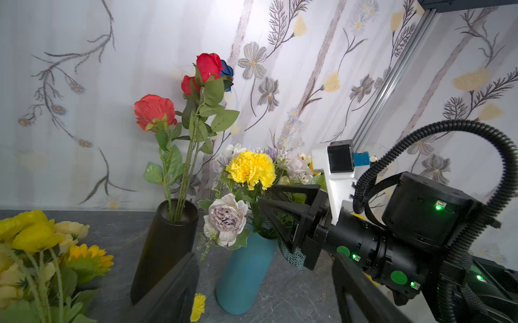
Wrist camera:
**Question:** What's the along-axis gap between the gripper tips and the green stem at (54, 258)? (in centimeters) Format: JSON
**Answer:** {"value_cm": 13.9}

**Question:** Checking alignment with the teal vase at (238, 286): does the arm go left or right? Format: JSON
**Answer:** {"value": "left"}

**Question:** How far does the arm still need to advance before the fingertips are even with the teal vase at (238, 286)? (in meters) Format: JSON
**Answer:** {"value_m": 0.165}

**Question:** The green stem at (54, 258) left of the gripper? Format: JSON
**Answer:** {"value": true}

